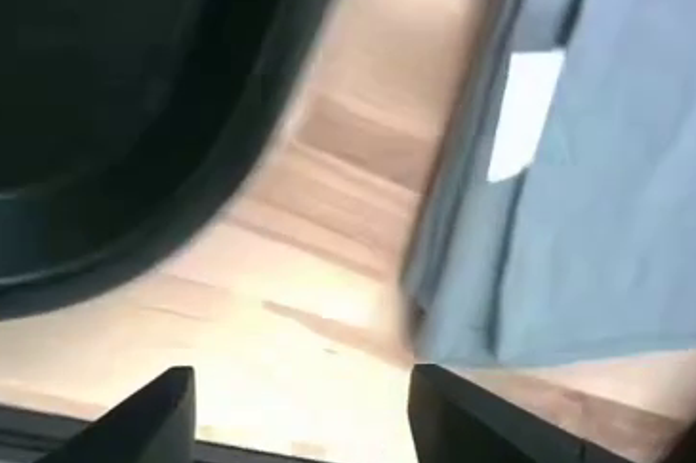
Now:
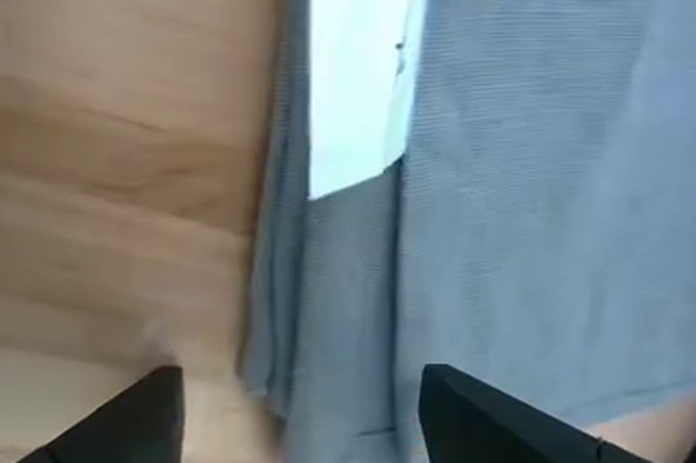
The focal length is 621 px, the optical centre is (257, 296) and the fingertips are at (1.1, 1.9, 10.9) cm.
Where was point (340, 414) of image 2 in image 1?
[460, 313]
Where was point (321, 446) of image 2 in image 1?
[445, 332]
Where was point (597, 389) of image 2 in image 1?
[631, 329]
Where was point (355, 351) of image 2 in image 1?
[476, 273]
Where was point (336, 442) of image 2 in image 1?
[455, 331]
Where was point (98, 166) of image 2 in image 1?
[352, 145]
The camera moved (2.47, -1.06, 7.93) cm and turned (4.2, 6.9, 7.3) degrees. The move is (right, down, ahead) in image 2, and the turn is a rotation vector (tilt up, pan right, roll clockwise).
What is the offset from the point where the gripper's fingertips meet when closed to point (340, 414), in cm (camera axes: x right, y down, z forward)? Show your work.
Same point in image 1: (460, 313)
Lens distortion: small
Without the rotation = (460, 313) rotated by (-4.2, -6.9, -7.3) degrees = (384, 337)
Disparity in y = 337 - 414 = -77 px
Pixels from centre = 337 - 296 = 41 px
Depth = (focal length * move down - pixels from centre * move ahead) / disparity = (621 * (-1.06) - 41 * 7.93) / (-77) = (-658.26 - 325.13) / (-77) = -983.39 / (-77) = 12.8 cm
Right of the camera = (x - centre x) * depth / focal length = (340 - 257) * 12.8 / 621 = 1.7 cm
Down from the camera = (y - centre y) * depth / focal length = (414 - 296) * 12.8 / 621 = 2.4 cm
Offset = (right, down, depth) - fingertips = (1.7, 2.4, 12.8) - (1.1, 1.9, 10.9) = (0.6, 0.5, 1.9) cm
Between the fingers? no
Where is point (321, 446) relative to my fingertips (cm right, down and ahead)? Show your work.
Same point in image 1: (445, 332)
Lens distortion: small
Without the rotation = (445, 332) rotated by (-4.2, -6.9, -7.3) degrees = (373, 357)
Disparity in y = 357 - 446 = -89 px
Pixels from centre = 357 - 296 = 61 px
Depth = (focal length * move down - pixels from centre * move ahead) / disparity = (621 * (-1.06) - 61 * 7.93) / (-89) = (-658.26 - 483.73) / (-89) = -1141.99 / (-89) = 12.8 cm
Right of the camera = (x - centre x) * depth / focal length = (321 - 257) * 12.8 / 621 = 1.3 cm
Down from the camera = (y - centre y) * depth / focal length = (446 - 296) * 12.8 / 621 = 3.1 cm
Offset = (right, down, depth) - fingertips = (1.3, 3.1, 12.8) - (1.1, 1.9, 10.9) = (0.2, 1.2, 1.9) cm
Between the fingers? no
